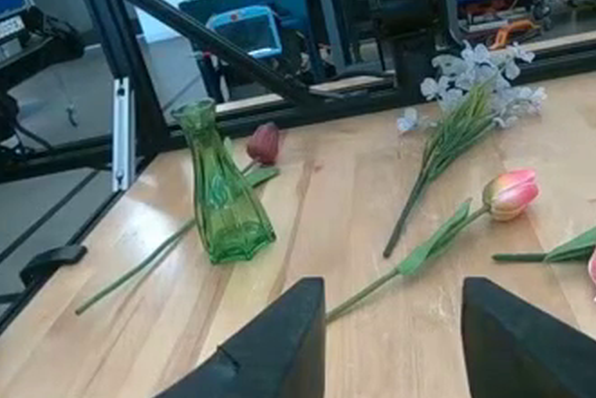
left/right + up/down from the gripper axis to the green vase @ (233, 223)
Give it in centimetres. Move 10.2 cm to the left and 13.5 cm down.
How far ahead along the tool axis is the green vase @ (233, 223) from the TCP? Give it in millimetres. Something like 351 mm.
